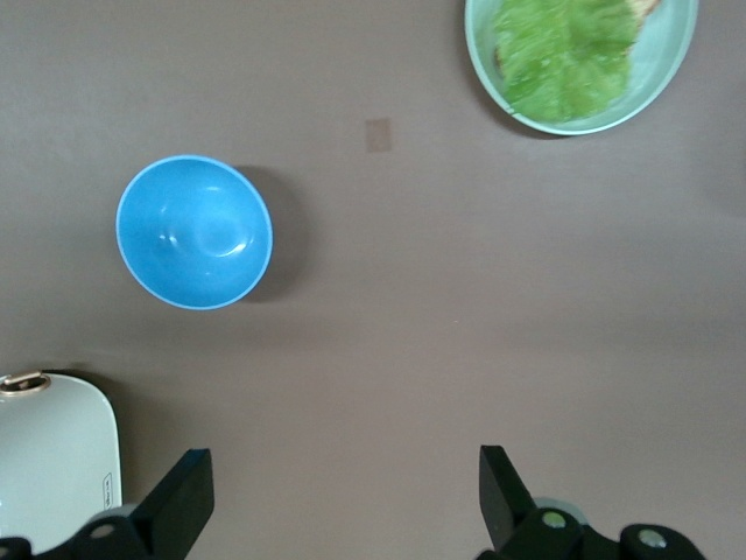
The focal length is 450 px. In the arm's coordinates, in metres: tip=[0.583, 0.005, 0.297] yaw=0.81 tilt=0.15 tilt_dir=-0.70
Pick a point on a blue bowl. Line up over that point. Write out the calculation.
Blue bowl: at (195, 231)
Spot straight below the gripper: (363, 276)
Error right in the picture ~ -0.162 m
Error up in the picture ~ 0.050 m
Picture right, in the arm's axes = (cos(yaw), sin(yaw)) = (cos(0.81), sin(0.81)) = (0.689, 0.724)
Picture up, in the arm's axes = (-sin(yaw), cos(yaw)) = (-0.724, 0.689)
Move = error right * picture right + error up * picture up = -0.162 * (0.689, 0.724) + 0.050 * (-0.724, 0.689) = (-0.148, -0.083) m
New position = tip + move = (0.583, 0.005) + (-0.148, -0.083) = (0.435, -0.078) m
Length of the move = sqrt((-0.148)**2 + (-0.083)**2) = 0.170 m
Lined up before moving (within 0.02 m)? 0.170 >= 0.02, so no
